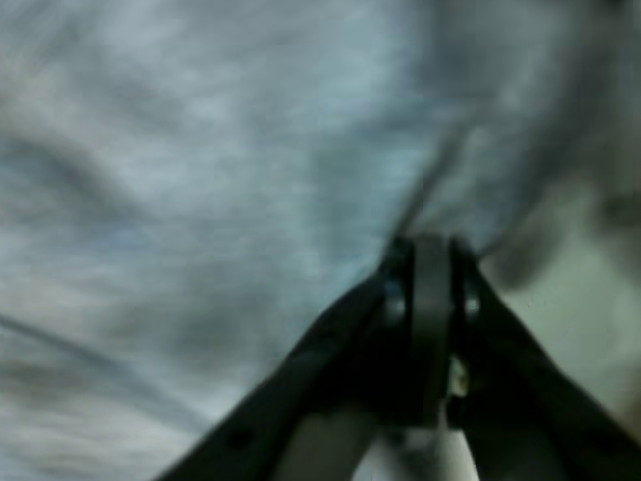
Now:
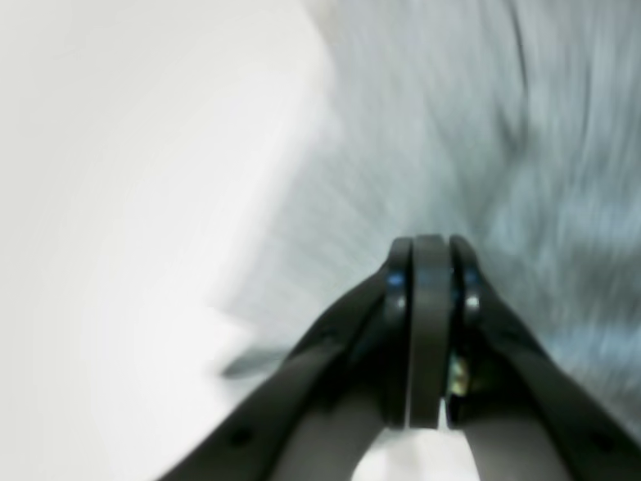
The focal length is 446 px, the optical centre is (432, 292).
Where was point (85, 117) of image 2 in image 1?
out of view
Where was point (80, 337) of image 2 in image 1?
out of view
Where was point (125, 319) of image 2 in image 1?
out of view
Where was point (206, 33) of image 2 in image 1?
out of view
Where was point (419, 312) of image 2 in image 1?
moved
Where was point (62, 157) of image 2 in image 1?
out of view
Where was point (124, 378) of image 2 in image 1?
out of view
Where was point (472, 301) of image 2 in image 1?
on the gripper
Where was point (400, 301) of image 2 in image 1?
on the gripper
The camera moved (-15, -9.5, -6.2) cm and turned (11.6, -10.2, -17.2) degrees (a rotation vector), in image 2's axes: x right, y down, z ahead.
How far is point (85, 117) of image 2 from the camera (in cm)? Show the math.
Same point in image 1: out of view, so can't triangulate
Depth ≈ 15.4 cm
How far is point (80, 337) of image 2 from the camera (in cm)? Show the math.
Same point in image 1: out of view, so can't triangulate
Depth ≈ 15.6 cm
